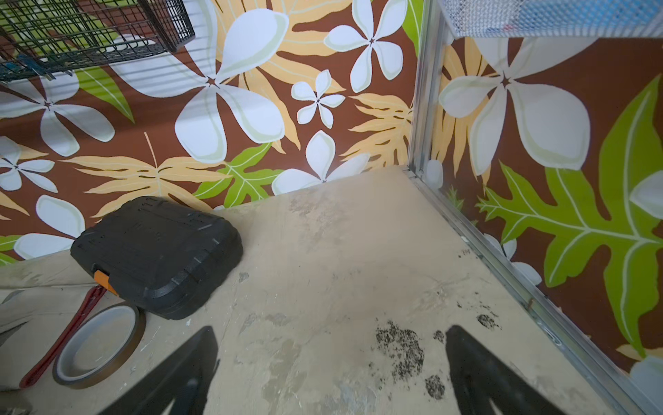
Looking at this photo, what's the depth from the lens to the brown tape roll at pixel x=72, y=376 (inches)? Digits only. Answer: 10.8
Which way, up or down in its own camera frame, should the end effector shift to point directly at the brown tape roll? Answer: down
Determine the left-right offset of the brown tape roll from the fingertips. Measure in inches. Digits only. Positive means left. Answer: +12.1
